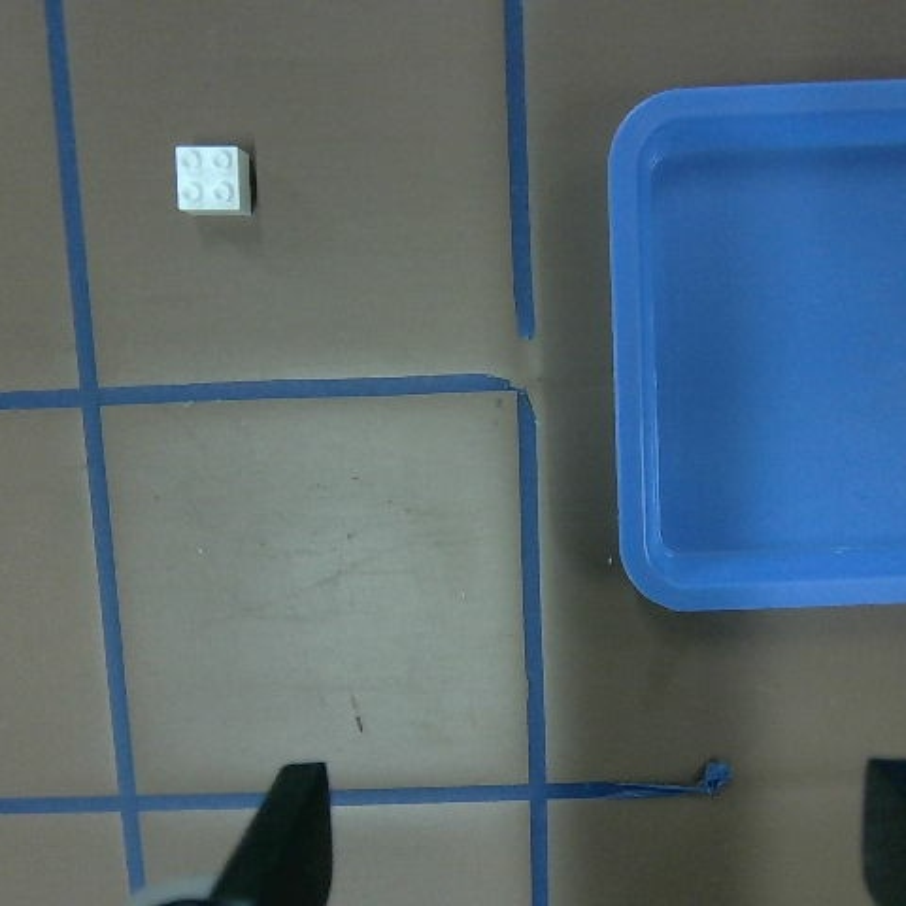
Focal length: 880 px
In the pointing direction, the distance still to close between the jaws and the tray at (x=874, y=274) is 33 cm.
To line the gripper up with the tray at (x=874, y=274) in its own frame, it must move 12 cm up.
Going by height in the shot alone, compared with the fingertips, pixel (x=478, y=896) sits lower.
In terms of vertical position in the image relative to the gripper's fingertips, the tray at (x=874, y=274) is further up.
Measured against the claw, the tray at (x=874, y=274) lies right.
